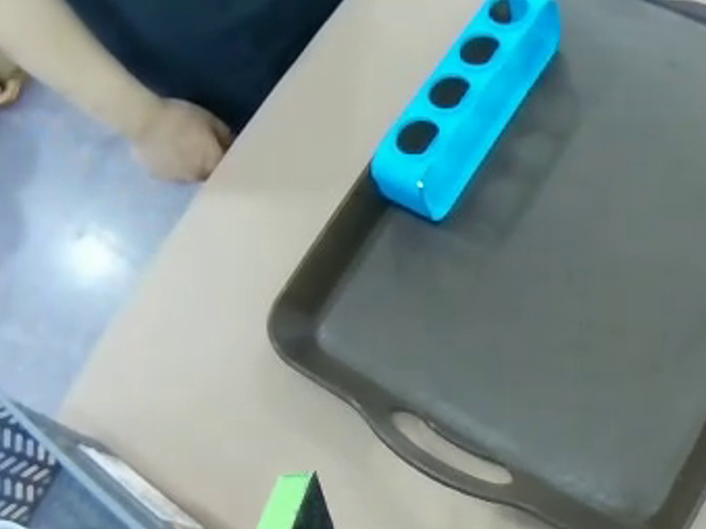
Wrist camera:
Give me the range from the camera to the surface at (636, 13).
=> 20.6 in
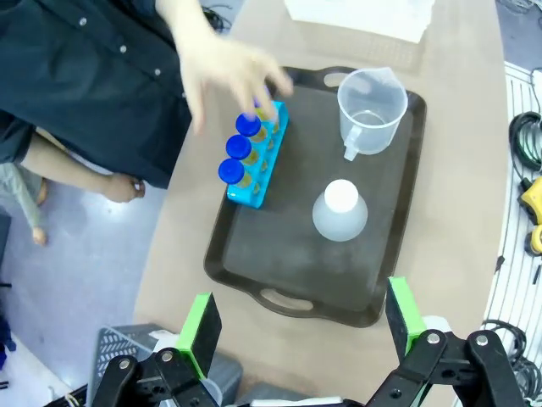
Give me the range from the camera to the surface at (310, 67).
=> 21.3 in
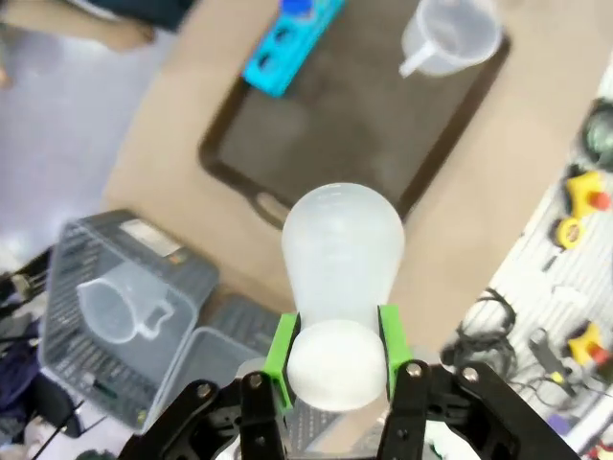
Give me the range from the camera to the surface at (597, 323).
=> 25.1 in
